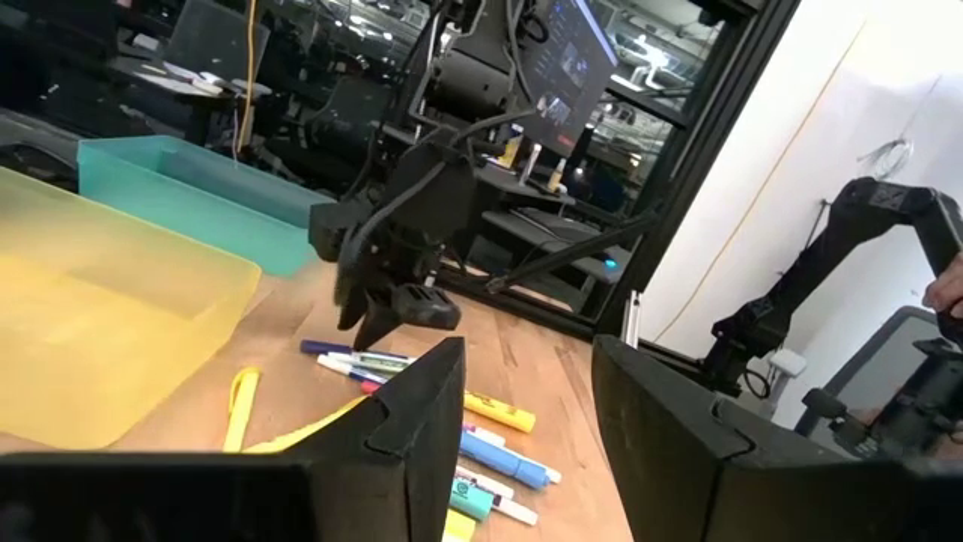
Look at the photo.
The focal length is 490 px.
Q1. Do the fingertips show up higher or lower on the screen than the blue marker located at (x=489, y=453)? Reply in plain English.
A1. The fingertips are higher in the image.

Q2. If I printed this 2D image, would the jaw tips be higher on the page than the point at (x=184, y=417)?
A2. Yes.

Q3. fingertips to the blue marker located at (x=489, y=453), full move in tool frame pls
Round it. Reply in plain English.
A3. To get to the blue marker located at (x=489, y=453): 0.01 metres left, 0.22 metres down and 0.23 metres forward.

